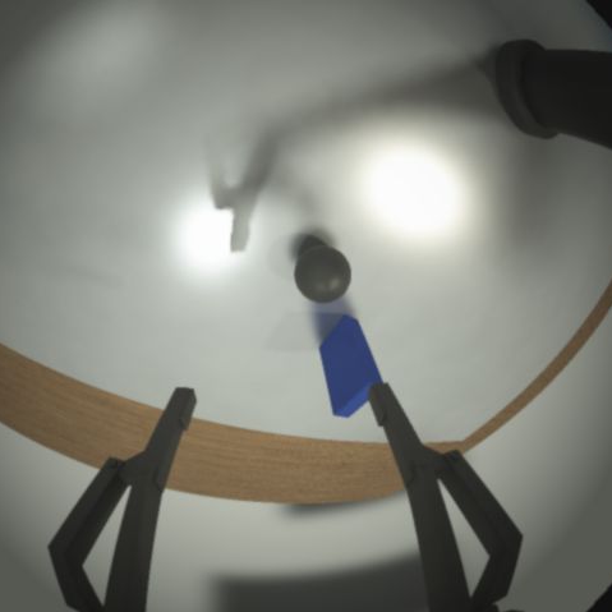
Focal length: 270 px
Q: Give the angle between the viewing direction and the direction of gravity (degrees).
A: 37
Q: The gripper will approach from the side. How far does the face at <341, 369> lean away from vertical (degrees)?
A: 0
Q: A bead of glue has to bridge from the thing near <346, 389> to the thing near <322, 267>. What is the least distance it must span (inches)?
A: 1.5
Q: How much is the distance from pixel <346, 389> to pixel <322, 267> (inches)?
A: 3.6
